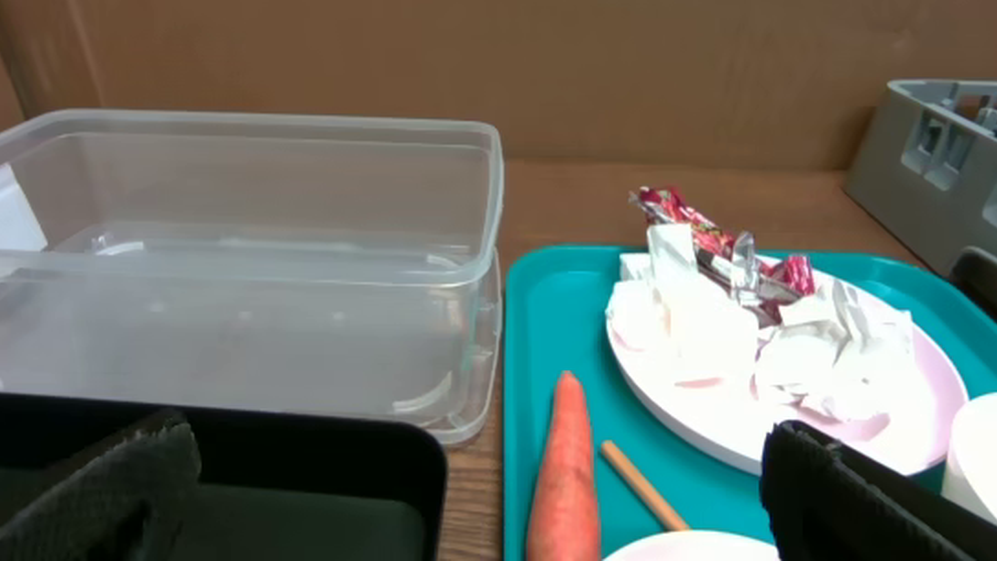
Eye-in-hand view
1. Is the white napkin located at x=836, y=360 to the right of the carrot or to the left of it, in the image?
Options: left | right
right
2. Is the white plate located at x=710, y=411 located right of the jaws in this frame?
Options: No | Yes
Yes
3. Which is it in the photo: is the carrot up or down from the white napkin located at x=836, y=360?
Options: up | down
down
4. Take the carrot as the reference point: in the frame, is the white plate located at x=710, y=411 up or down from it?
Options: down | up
up
